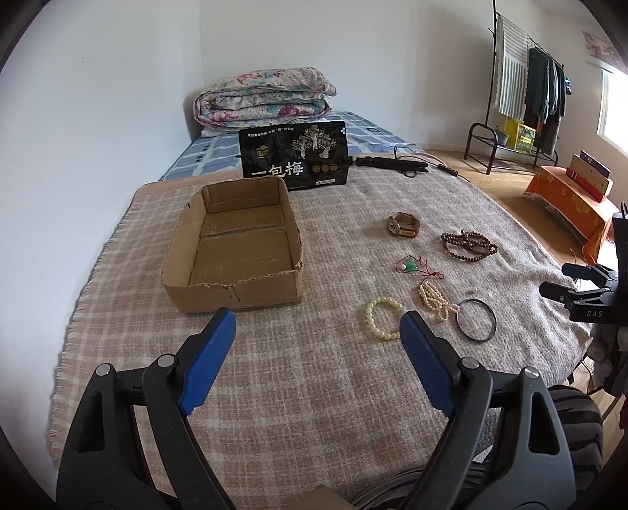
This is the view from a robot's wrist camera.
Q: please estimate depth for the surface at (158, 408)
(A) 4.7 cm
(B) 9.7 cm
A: A
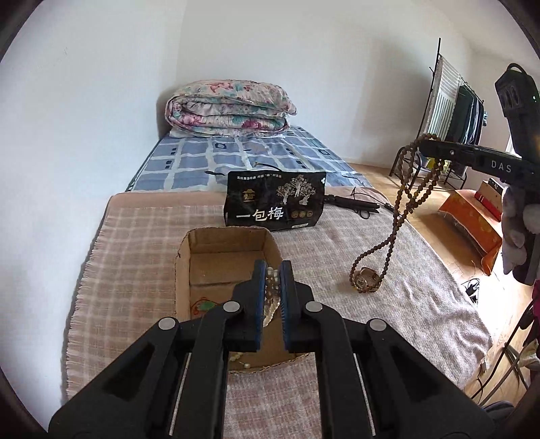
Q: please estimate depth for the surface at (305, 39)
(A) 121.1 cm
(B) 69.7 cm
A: A
